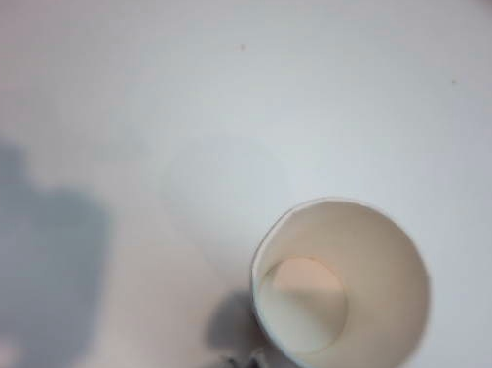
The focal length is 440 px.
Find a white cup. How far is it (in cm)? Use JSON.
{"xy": [340, 284], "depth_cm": 26.7}
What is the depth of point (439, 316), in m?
0.27
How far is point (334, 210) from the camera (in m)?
0.20
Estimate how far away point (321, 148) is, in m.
0.30
